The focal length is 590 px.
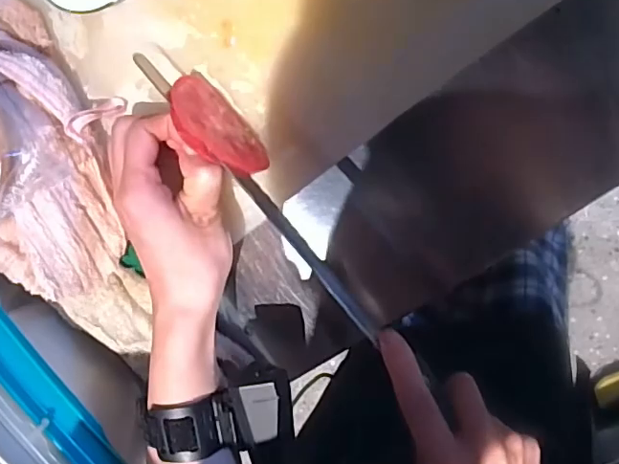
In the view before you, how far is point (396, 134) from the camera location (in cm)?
34.4

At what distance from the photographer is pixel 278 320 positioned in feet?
1.37

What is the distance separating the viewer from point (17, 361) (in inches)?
14.33

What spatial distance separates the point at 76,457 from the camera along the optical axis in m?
0.36

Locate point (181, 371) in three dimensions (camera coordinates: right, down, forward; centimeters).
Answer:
(-7.6, 8.1, 33.4)

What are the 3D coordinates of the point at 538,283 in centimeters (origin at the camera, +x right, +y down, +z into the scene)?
(29.6, 6.2, 71.5)

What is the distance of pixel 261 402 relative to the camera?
0.33m

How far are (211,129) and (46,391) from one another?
21.7cm

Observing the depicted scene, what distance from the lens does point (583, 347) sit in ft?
3.73

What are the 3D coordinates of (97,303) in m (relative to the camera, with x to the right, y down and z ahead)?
(-0.160, 0.051, 0.419)

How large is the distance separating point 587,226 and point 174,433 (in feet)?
3.18

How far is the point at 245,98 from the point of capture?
1.153 feet

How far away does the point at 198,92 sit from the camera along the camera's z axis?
0.33m

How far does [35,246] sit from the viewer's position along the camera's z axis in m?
0.35
